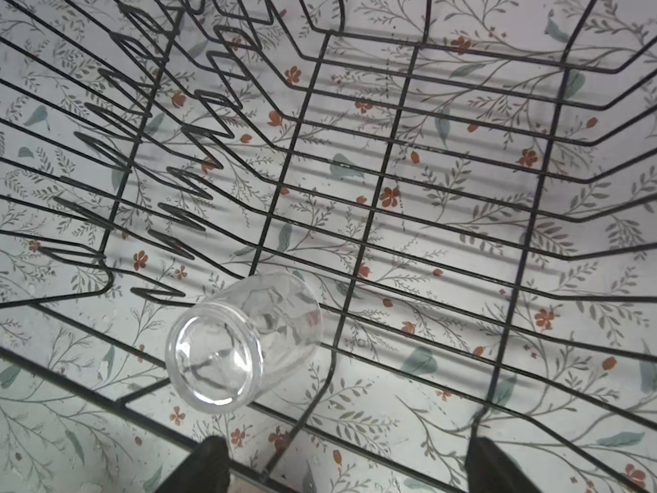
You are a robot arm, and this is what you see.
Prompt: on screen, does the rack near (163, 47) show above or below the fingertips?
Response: Above.

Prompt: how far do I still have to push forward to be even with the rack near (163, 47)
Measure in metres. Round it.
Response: 0.34 metres.

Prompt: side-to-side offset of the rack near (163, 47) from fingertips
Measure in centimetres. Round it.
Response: 18 centimetres left.

